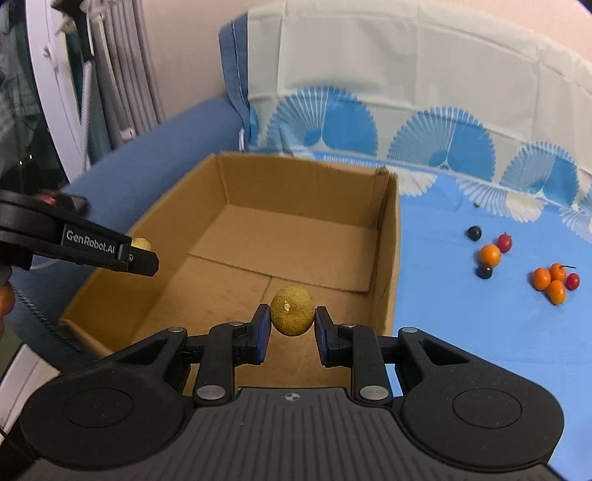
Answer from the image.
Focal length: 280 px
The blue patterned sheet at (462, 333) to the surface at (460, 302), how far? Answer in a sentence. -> The estimated distance from the surface at (460, 302) to the blue patterned sheet at (462, 333) is 5.0 centimeters.
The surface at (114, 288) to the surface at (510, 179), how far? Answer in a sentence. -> The estimated distance from the surface at (510, 179) to the surface at (114, 288) is 78.7 centimeters.
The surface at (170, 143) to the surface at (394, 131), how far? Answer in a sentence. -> The estimated distance from the surface at (394, 131) to the surface at (170, 143) is 46.4 centimeters.
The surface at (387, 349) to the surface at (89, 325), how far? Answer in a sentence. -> The estimated distance from the surface at (89, 325) to the surface at (387, 349) is 27.7 centimeters.
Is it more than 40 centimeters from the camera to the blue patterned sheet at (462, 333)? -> No.
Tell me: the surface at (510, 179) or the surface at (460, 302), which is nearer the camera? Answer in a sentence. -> Between the surface at (510, 179) and the surface at (460, 302), the one closer to the camera is the surface at (460, 302).
